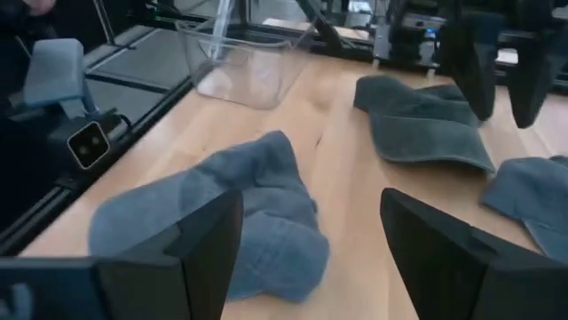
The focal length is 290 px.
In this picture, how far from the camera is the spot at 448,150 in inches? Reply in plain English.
From where the picture was taken, the spot at 448,150 is about 12.9 inches away.
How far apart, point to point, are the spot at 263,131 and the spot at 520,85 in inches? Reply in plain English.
The vector from the spot at 263,131 to the spot at 520,85 has a length of 11.1 inches.
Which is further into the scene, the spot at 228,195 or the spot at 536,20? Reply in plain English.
Between the spot at 228,195 and the spot at 536,20, the object deeper in the scene is the spot at 536,20.
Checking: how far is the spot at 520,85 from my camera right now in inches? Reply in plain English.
Seen from the camera, the spot at 520,85 lies at a depth of 9.4 inches.
